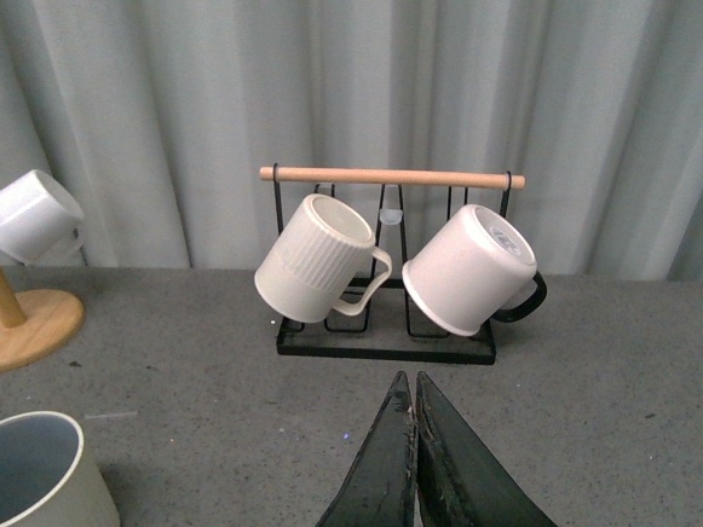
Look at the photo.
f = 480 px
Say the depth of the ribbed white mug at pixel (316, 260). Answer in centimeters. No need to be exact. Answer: 42 centimeters
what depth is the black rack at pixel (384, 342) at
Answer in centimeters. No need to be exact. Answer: 51 centimeters
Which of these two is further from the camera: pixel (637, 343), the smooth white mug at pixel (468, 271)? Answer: pixel (637, 343)
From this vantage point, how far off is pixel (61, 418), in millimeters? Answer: 300 millimeters
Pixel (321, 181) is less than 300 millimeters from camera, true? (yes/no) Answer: no
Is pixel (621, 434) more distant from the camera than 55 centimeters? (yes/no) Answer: no
